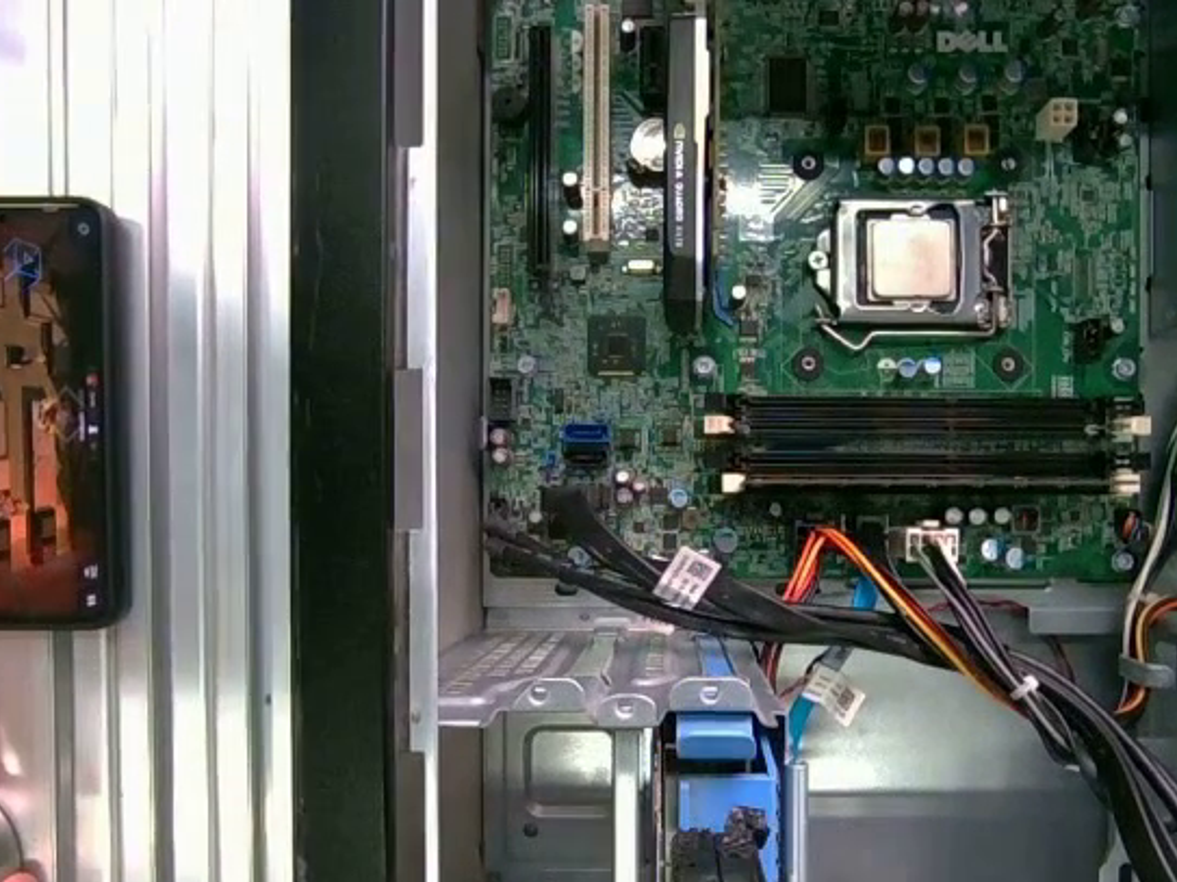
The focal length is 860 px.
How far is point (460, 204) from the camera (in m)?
0.297
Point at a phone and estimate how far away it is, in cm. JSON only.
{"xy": [44, 414], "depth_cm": 32.7}
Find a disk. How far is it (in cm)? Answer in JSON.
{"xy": [716, 809], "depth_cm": 18.1}
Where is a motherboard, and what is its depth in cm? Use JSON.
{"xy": [837, 284], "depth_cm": 31.5}
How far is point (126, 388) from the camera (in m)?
0.335
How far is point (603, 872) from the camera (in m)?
0.336
